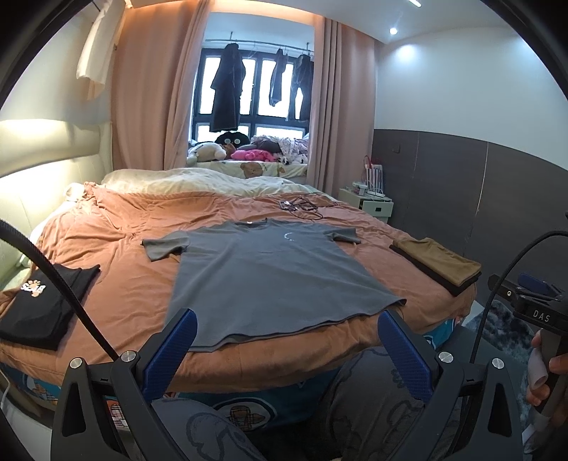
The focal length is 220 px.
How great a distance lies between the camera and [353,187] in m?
1.906

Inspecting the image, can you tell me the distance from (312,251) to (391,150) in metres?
1.748

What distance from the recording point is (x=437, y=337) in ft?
1.790

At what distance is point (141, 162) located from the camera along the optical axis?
1477 mm

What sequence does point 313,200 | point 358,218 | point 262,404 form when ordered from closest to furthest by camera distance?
point 262,404 → point 358,218 → point 313,200

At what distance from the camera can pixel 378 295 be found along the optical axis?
1.630 ft

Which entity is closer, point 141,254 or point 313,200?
point 141,254

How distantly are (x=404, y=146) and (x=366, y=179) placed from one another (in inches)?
20.77

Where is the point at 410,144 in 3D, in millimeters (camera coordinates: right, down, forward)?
(1145, -928, 1604)

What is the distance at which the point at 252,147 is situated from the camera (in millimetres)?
2041

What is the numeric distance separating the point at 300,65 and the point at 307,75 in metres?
0.168

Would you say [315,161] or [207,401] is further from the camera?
[315,161]

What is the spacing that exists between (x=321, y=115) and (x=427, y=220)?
132.0 centimetres

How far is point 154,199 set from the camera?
1035mm

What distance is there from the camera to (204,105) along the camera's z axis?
2188 mm

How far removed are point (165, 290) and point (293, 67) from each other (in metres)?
2.767

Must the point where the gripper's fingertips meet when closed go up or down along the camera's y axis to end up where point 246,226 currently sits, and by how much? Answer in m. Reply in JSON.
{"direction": "up", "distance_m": 0.115}

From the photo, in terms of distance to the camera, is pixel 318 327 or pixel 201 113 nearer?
pixel 318 327

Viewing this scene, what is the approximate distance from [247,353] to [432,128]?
2025 millimetres

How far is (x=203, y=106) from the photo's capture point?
7.193ft

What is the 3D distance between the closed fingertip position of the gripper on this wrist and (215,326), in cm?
30.3

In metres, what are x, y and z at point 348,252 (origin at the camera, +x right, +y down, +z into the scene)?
(0.221, 0.024, 0.744)

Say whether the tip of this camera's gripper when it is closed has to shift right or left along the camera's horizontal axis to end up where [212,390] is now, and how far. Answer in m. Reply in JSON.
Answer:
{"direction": "left", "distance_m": 0.129}

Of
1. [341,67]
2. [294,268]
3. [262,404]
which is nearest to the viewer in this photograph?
[262,404]

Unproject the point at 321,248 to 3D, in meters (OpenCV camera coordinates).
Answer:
(0.123, 0.010, 0.741)

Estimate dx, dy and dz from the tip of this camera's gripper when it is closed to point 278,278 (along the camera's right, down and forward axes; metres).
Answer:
(-0.017, 0.050, 0.426)

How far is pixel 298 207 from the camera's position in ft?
3.958
